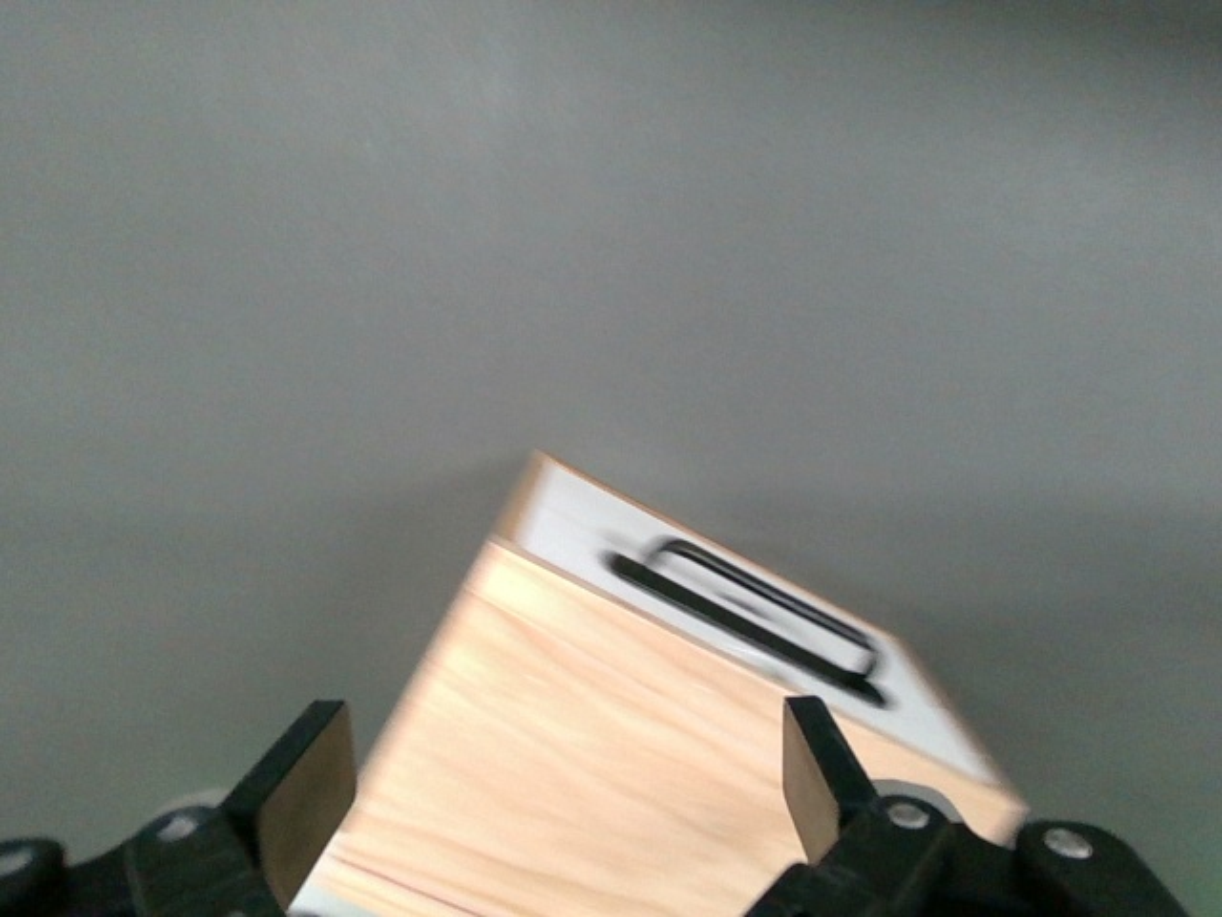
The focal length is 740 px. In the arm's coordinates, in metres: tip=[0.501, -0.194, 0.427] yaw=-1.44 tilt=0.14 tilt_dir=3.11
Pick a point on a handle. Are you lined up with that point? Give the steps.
Handle: at (774, 642)
Where the gripper would land: (616, 421)
Gap right in the picture ≈ 0.100 m
Gap up in the picture ≈ -0.113 m
Picture right, in the arm's axes = (cos(yaw), sin(yaw)) = (cos(-1.44), sin(-1.44)) = (0.130, -0.991)
Picture up, in the arm's axes = (-sin(yaw), cos(yaw)) = (0.991, 0.130)
Move = gap right · picture right + gap up · picture up = 0.100 · (0.130, -0.991) + (-0.113) · (0.991, 0.130) = (-0.099, -0.114) m
New position = tip + move = (0.501, -0.194) + (-0.099, -0.114) = (0.402, -0.308) m
Distance to move = √((-0.099)² + (-0.114)²) = 0.151 m
Lined up (within 0.02 m)? 0.151 ≥ 0.02, so no
